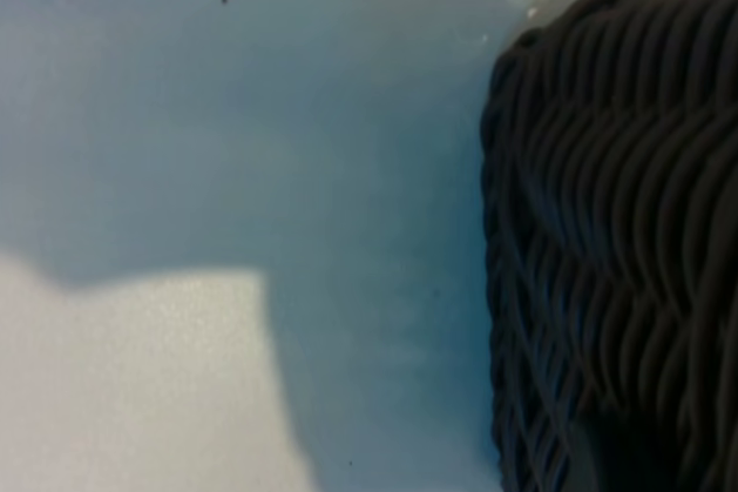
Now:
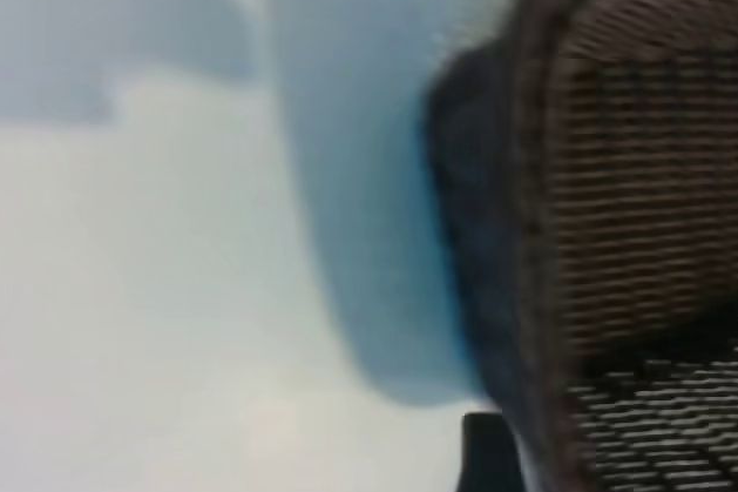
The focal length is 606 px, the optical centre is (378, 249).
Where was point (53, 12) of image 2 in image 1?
out of view
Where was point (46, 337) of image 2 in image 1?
out of view
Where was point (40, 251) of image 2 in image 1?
out of view
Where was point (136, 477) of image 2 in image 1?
out of view
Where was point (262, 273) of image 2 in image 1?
[245, 390]
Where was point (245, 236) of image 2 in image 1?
[222, 343]
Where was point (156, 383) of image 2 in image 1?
out of view
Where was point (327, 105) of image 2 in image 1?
[370, 137]
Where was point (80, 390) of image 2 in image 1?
out of view
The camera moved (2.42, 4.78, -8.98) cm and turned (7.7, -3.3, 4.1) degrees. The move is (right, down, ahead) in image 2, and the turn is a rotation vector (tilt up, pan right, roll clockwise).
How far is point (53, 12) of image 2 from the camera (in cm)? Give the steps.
Match in image 1: out of view, so can't triangulate
Estimated depth: about 18.1 cm
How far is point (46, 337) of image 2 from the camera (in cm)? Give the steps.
Match in image 1: out of view, so can't triangulate
Estimated depth: about 20.6 cm
